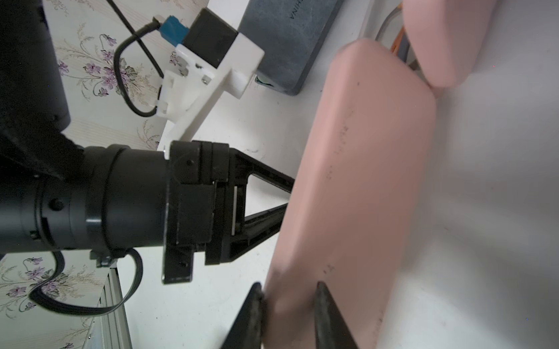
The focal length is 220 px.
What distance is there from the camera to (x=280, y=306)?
0.085 meters

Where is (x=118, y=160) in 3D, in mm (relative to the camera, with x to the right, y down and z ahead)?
(-85, -7, 120)

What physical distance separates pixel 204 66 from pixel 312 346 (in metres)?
0.153

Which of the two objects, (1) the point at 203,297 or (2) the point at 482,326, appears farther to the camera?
(1) the point at 203,297

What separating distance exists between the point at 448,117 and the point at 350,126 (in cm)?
8.0

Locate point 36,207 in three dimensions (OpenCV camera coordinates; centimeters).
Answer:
(-11.5, 1.4, 10.8)

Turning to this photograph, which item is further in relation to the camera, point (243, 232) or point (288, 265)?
point (243, 232)

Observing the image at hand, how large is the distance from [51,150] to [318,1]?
0.653 feet

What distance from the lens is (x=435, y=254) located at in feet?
0.408

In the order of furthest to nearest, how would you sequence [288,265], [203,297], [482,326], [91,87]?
[91,87]
[203,297]
[482,326]
[288,265]

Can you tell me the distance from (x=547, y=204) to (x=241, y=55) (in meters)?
0.176

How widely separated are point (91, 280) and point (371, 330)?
66.6cm

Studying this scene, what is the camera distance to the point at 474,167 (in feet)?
0.389

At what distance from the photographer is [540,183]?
0.102 metres

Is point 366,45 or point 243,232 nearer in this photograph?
point 366,45

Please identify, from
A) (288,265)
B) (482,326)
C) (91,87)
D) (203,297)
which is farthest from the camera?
(91,87)

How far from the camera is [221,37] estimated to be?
0.477ft

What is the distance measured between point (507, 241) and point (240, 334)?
0.417 feet

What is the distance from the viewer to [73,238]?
0.116 metres

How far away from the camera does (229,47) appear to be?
146mm

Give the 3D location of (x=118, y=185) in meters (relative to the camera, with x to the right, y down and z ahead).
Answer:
(-0.082, 0.005, 0.116)

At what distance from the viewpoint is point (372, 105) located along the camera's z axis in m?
0.098

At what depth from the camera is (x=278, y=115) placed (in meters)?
0.234
